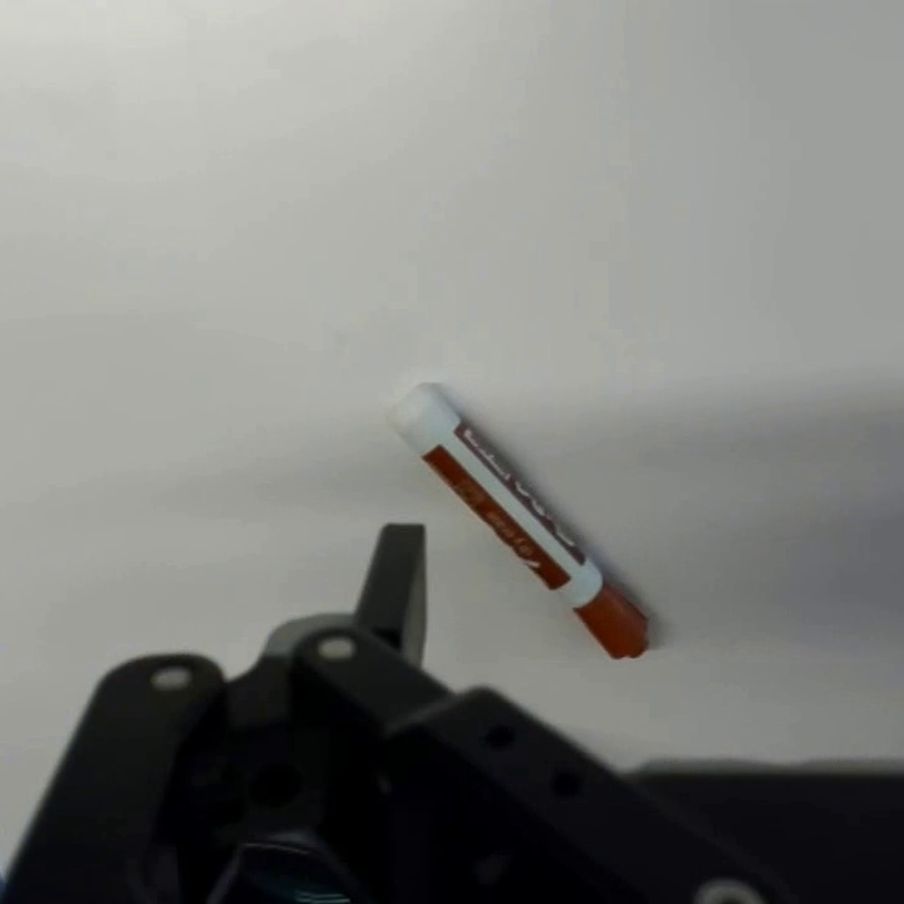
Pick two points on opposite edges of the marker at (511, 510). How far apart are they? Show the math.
True size ≈ 11.7 cm
Edge pixels: (406, 396), (642, 652)
Size in the image = √((642 − 406)² + (652 − 396)²) = 348 px
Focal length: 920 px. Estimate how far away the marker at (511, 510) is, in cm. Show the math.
Depth = focal length × true size / size in the image = 920 × 11.7 / 348 = 30.9 cm
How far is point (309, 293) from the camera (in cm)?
29.1
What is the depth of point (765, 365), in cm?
29.7
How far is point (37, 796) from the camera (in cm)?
34.7
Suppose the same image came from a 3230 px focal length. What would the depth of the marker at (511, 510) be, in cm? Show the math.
Depth = focal length × true size / size in the image = 3230 × 11.7 / 348 = 108.6 cm
